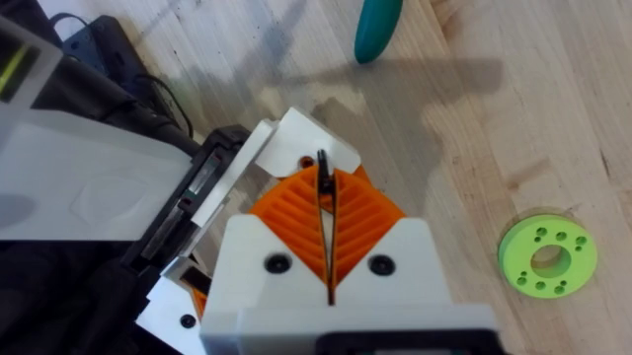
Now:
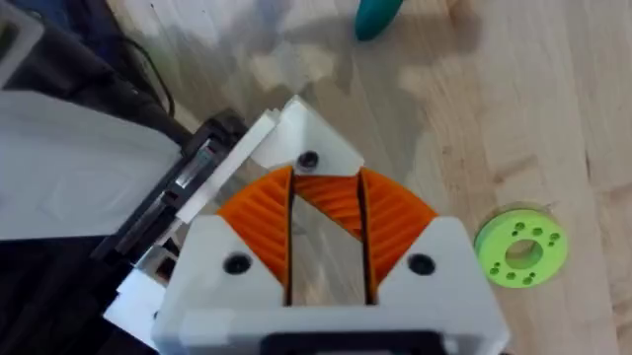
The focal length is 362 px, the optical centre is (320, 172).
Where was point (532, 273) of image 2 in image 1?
[563, 281]
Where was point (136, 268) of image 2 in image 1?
[163, 276]
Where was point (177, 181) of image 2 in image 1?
[190, 189]
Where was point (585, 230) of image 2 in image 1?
[614, 232]
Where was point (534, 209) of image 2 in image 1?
[555, 214]
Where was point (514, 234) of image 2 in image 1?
[537, 240]
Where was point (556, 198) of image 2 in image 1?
[577, 201]
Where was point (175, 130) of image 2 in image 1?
[185, 143]
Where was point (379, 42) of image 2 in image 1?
[379, 64]
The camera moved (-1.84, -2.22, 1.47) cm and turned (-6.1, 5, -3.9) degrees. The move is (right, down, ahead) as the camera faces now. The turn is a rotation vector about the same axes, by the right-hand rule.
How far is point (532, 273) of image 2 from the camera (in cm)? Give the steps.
Match in image 1: (563, 281)
Lens distortion: small
Without the rotation = (563, 281) rotated by (6.1, -5, 3.9) degrees = (508, 250)
Parallax in x = 508 - 532 = -24 px
Pixels from centre = 508 - 320 = 188 px
Depth = (focal length · move right - pixels from centre · move ahead) / parallax = (362 · (-1.84) - 188 · 1.47) / (-24) = (-666.08 - 276.36) / (-24) = -942.44 / (-24) = 39.3 cm
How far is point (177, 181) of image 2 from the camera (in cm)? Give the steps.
Match in image 1: (190, 189)
Lens distortion: small
Without the rotation = (190, 189) rotated by (6.1, -5, 3.9) degrees = (153, 140)
Parallax in y = 140 - 181 = -41 px
Pixels from centre = 140 - 172 = -32 px
Depth = (focal length · move down - pixels from centre · move ahead) / parallax = (362 · (-2.22) - (-32) · 1.47) / (-41) = (-803.64 - (-47.04)) / (-41) = -756.6 / (-41) = 18.5 cm
